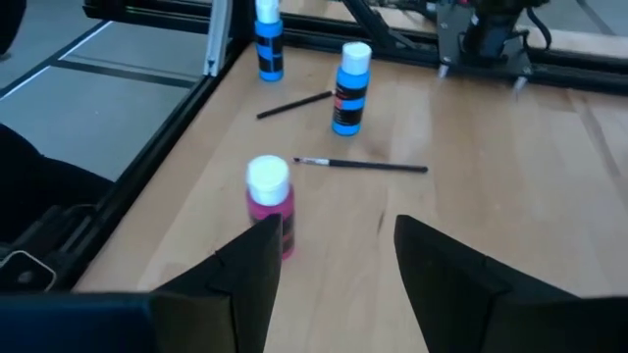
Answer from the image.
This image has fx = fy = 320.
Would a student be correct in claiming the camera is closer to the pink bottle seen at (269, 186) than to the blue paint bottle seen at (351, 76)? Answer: yes
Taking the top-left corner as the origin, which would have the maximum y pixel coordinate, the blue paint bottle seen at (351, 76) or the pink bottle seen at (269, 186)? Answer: the pink bottle
